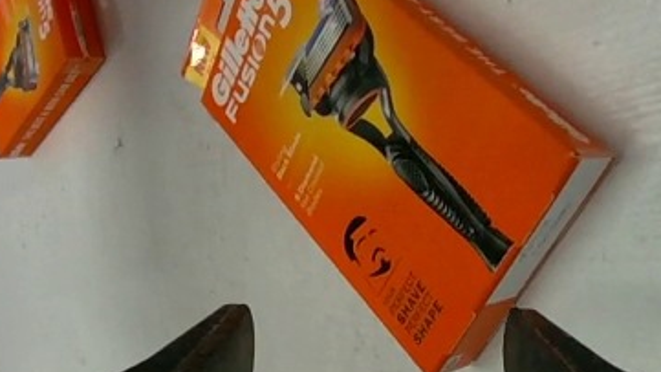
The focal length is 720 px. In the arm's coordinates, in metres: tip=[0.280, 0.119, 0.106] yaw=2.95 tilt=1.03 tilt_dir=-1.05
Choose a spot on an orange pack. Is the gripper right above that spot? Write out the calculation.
Orange pack: pixel (422, 164)
Spot straight below the gripper: (623, 241)
Gap right in the image ≈ -0.060 m
Gap up in the image ≈ 0.021 m
Image right, in the arm's axes = (cos(yaw), sin(yaw)) = (cos(2.95), sin(2.95)) = (-0.982, 0.190)
Image up, in the arm's axes = (-sin(yaw), cos(yaw)) = (-0.190, -0.982)
Move = gap right · image right + gap up · image up = -0.060 · (-0.982, 0.190) + 0.021 · (-0.190, -0.982) = (0.055, -0.032) m
Goal = tip + move = (0.280, 0.119) + (0.055, -0.032) = (0.335, 0.087) m
Distance to move = √(0.055² + (-0.032)²) = 0.064 m
Lined up (within 0.02 m)? 0.064 ≥ 0.02, so no
